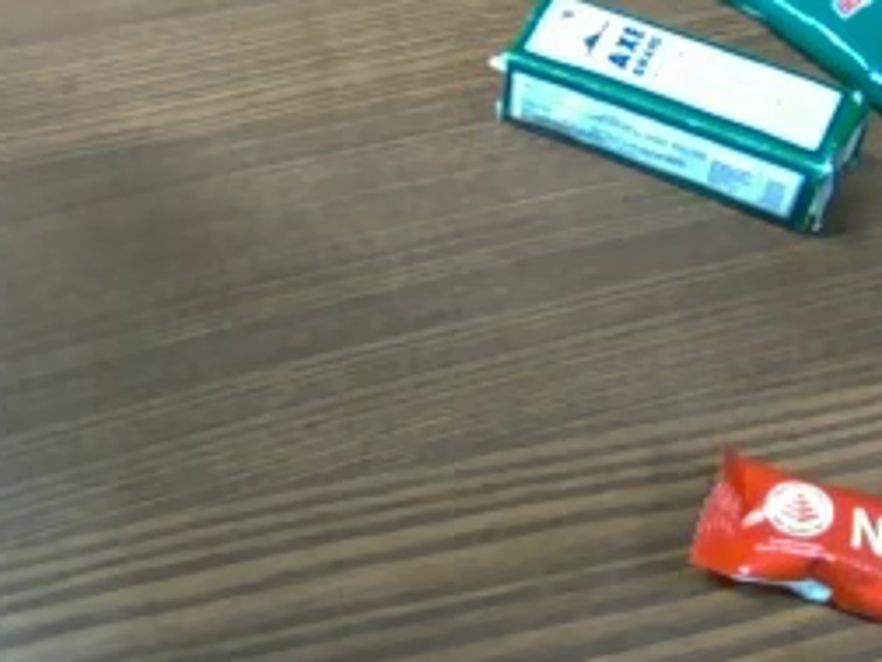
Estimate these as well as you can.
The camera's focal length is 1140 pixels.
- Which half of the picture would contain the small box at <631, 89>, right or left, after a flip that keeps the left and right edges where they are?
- right
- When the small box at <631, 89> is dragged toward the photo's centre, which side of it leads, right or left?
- left
